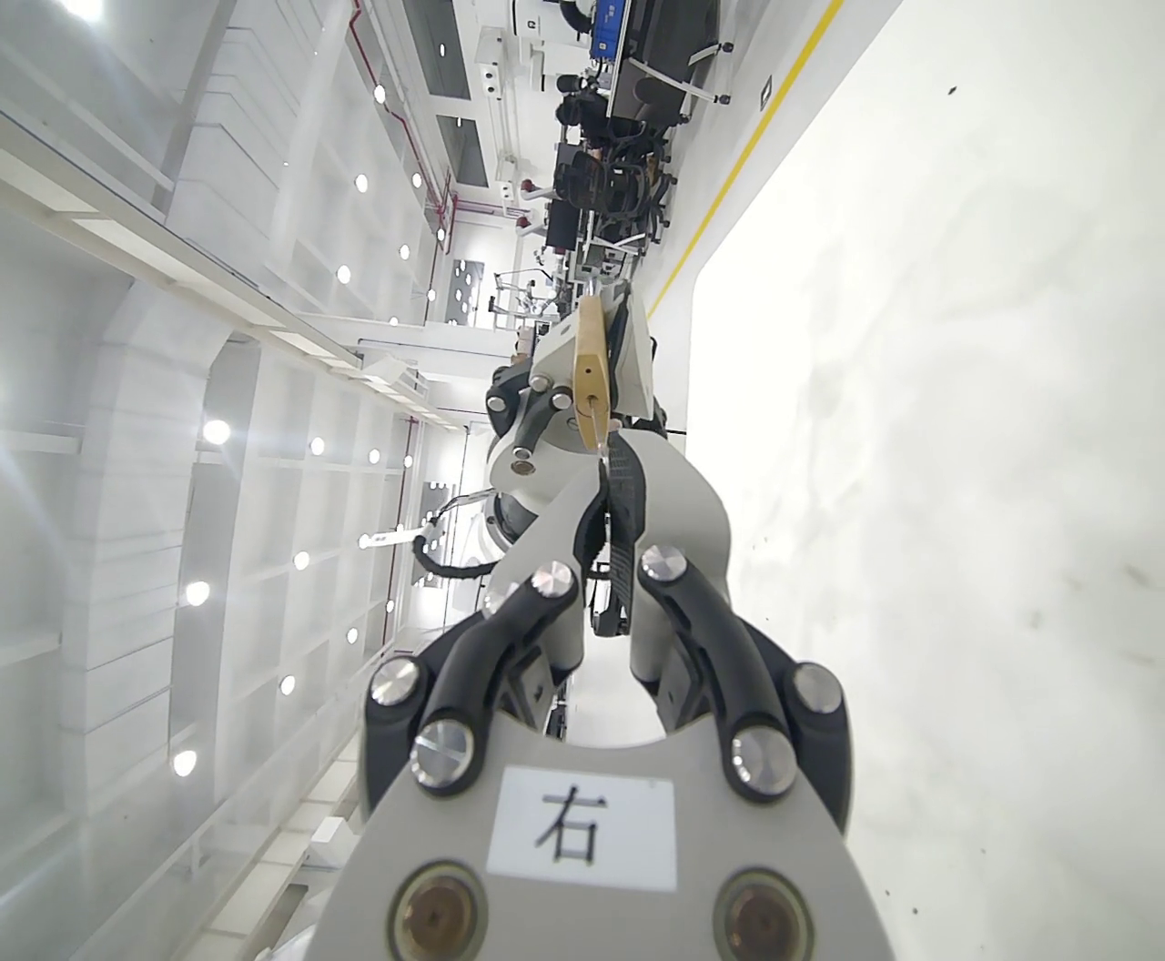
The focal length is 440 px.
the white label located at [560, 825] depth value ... 5.2 cm
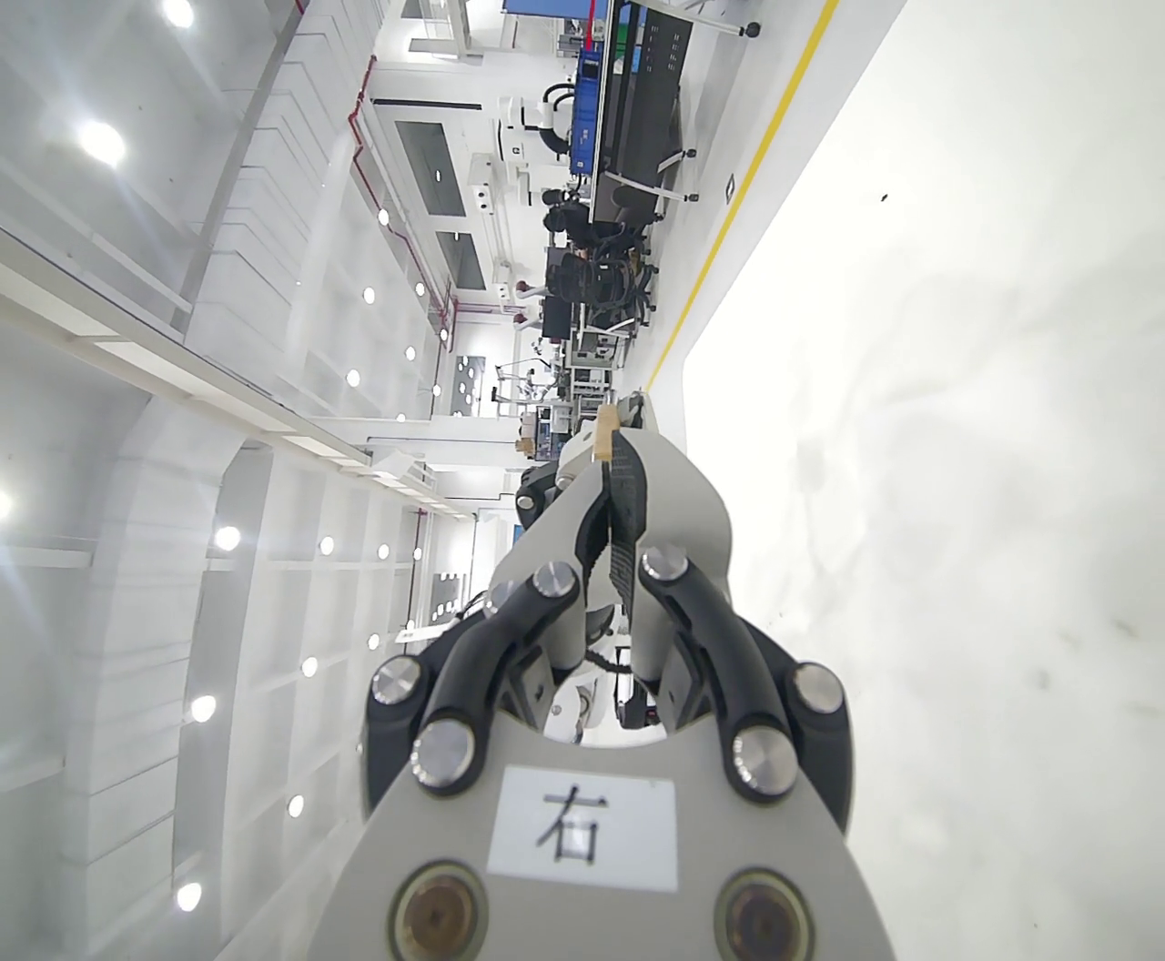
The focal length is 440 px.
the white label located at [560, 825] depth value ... 5.1 cm
